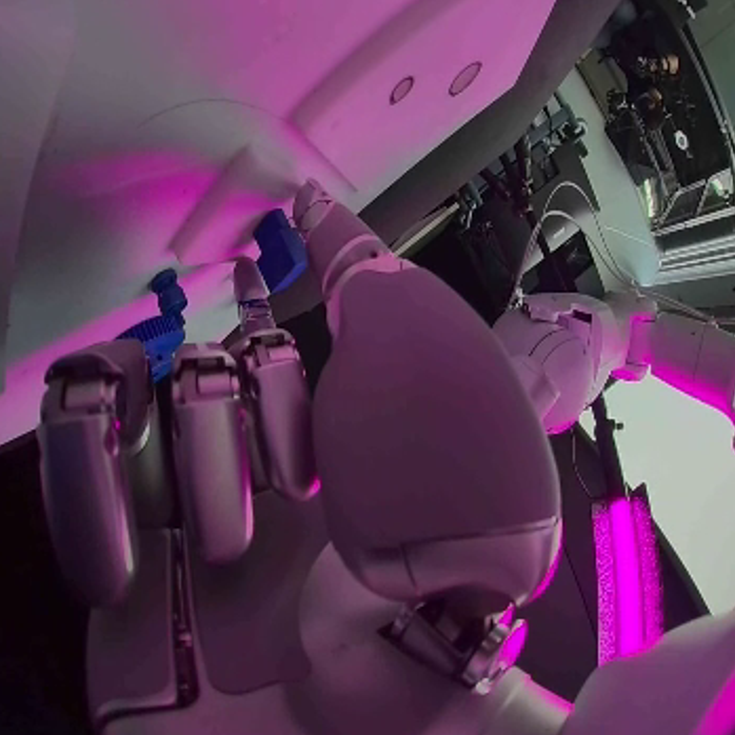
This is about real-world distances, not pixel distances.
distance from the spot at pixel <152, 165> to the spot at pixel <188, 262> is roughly 4.9 centimetres
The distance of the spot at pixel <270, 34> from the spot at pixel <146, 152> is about 4.3 centimetres.
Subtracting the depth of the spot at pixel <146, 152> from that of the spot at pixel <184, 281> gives 7.6 centimetres.
